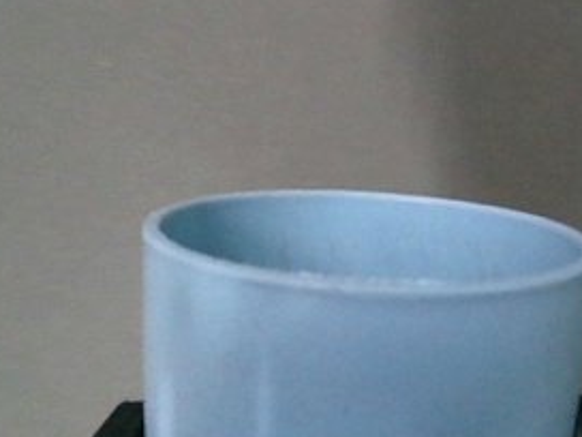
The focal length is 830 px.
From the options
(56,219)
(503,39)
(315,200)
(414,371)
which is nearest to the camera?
(414,371)

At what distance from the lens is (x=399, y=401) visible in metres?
0.118

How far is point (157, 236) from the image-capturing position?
5.32 inches

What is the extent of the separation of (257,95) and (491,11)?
0.078 metres

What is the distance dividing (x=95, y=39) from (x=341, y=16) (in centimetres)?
7.8

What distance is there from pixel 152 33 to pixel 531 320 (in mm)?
179

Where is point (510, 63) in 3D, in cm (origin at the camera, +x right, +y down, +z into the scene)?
(6.8, -4.8, 24.8)

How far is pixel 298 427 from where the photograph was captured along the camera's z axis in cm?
12.1

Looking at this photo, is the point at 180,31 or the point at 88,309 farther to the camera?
the point at 88,309

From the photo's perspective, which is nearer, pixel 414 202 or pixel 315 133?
pixel 414 202

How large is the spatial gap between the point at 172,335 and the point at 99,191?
0.162 m

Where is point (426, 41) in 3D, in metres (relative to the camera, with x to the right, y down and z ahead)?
(0.042, -0.055, 0.250)

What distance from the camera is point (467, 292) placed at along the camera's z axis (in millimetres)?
114

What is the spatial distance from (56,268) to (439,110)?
0.459 feet

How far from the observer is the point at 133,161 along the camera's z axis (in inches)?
10.95

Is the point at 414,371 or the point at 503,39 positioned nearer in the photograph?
the point at 414,371

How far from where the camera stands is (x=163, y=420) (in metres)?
0.136

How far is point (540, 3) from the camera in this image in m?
0.241

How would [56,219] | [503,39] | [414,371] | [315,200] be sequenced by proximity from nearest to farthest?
[414,371] → [315,200] → [503,39] → [56,219]

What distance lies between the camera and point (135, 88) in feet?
0.887

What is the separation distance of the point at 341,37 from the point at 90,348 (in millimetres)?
139

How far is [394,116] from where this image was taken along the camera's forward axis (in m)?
0.259

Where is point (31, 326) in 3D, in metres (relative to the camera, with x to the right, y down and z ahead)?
(-0.088, 0.036, 0.303)
